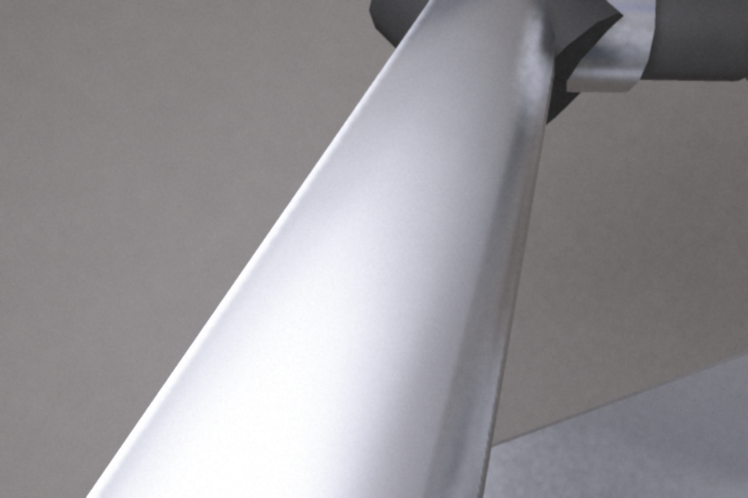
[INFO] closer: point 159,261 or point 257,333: point 257,333
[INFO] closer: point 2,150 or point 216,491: point 216,491
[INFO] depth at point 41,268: 112.6 cm
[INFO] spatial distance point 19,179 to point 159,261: 25.0 cm
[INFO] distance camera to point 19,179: 117.3 cm
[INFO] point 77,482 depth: 102.6 cm
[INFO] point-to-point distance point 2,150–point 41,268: 20.2 cm
